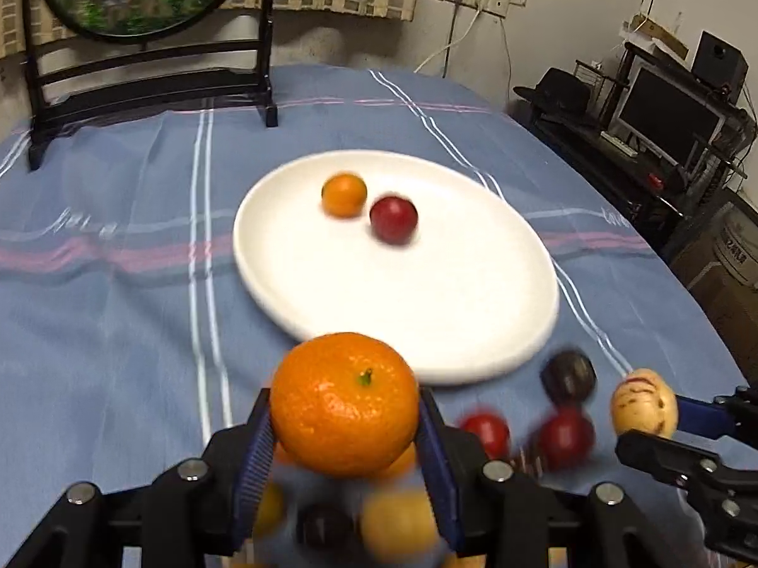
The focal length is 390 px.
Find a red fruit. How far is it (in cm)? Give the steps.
Location: (393, 217)
Opposite edges: (394, 195), (394, 246)
Size in the image = 246 - 195 = 51 px
True size: about 4.1 cm
Depth = focal length * true size / size in the image = 390 * 4.1 / 51 = 31.4 cm
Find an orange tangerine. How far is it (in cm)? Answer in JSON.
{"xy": [344, 402], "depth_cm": 9.7}
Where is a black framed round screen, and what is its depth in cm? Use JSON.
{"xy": [149, 24], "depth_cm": 36.8}
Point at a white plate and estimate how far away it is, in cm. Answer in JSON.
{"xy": [407, 313], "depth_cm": 27.2}
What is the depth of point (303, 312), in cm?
25.4
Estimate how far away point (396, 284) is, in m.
0.290
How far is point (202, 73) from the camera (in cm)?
45.5
